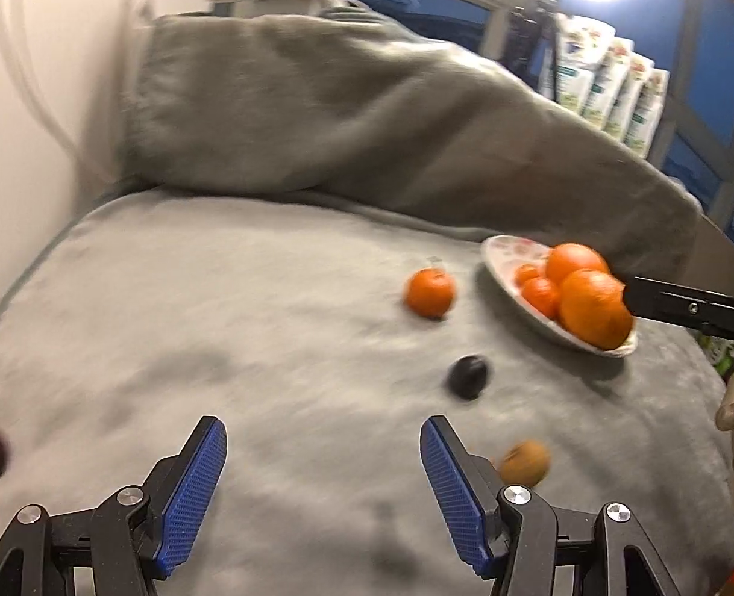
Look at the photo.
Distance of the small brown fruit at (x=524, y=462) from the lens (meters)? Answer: around 0.155 m
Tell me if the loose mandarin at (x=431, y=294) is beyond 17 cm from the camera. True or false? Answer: true
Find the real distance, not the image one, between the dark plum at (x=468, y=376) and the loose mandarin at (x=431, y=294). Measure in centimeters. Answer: around 7.1 cm
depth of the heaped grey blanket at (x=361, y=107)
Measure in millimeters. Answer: around 318 mm
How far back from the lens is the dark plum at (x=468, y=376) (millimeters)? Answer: around 203 mm
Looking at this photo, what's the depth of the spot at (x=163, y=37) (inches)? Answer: around 9.7 in
